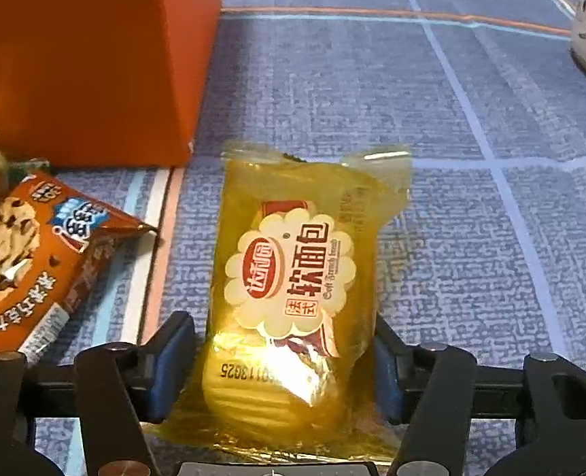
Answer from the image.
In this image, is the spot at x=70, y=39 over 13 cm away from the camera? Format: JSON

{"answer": true}

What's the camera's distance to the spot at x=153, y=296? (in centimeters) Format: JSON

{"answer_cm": 18.1}

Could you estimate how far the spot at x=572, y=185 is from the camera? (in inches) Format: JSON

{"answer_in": 8.8}

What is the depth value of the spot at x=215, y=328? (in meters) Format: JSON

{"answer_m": 0.119}

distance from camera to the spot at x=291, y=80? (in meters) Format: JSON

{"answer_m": 0.273}

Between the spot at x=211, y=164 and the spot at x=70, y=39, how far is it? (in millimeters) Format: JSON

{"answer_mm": 85}

